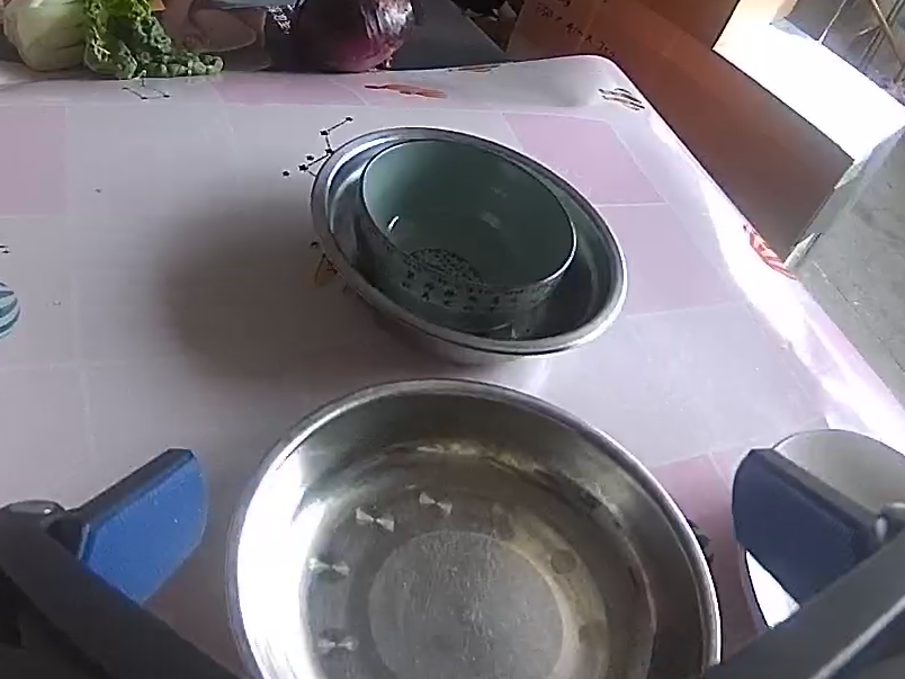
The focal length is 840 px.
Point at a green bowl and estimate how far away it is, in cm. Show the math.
Pixel: (462, 232)
Endpoints: (363, 208), (569, 264)
Span in pixels = √((569 − 363)² + (264 − 208)²) = 213 px
Physical span ≈ 10.8 cm
Distance from the camera = focal length × physical span ÷ span in pixels = 840 × 10.8 ÷ 213 = 42.6 cm
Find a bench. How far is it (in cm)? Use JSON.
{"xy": [68, 193], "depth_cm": 41.4}
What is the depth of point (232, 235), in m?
0.433
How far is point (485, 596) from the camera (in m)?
0.325
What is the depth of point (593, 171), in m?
0.594
